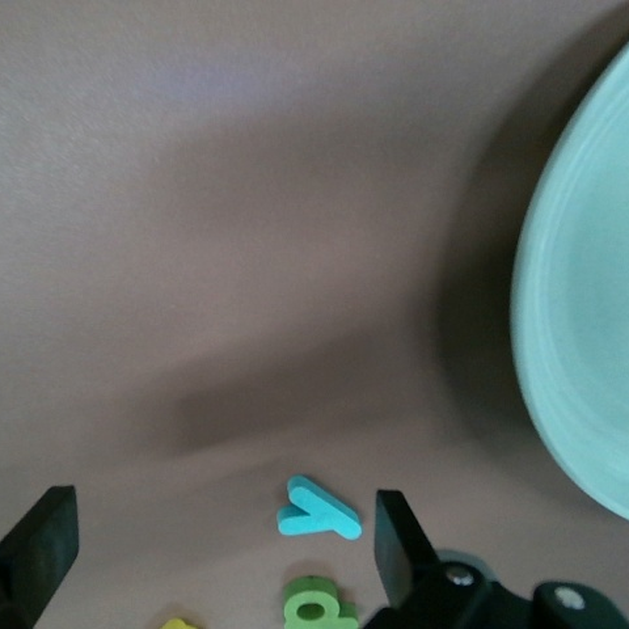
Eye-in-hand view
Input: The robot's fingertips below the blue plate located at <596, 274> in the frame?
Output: yes
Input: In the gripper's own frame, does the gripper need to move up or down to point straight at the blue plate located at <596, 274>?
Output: up
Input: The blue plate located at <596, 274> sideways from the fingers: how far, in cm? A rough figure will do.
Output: right 12
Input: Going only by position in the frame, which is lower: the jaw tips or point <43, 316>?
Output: the jaw tips
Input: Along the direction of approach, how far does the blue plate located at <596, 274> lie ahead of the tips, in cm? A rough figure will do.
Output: 1
